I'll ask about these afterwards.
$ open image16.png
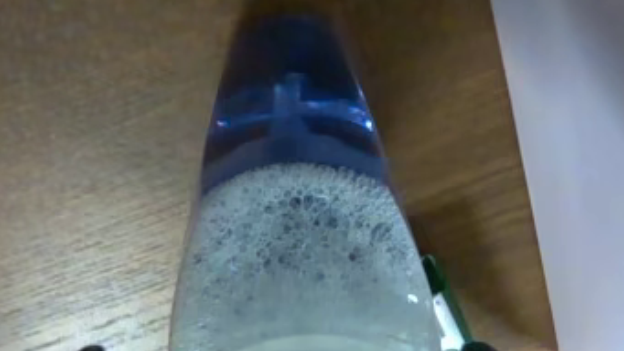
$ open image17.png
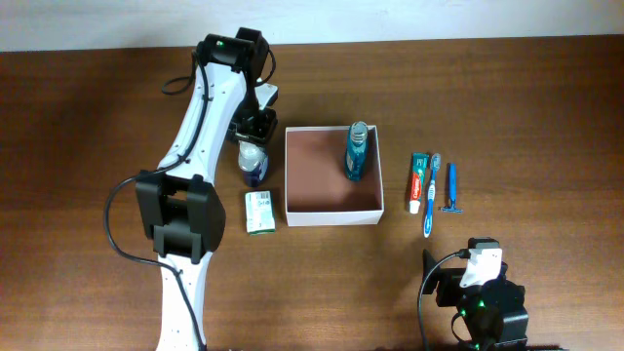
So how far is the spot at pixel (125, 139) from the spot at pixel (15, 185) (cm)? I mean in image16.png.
4.4 cm
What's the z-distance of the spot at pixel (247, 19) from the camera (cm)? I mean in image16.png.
17.6 cm
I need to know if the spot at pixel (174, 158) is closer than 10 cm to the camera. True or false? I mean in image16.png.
false
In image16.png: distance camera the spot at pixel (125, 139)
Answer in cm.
19.3 cm
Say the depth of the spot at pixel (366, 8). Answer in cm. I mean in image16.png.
17.5 cm
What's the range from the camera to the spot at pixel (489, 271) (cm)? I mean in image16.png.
22.5 cm
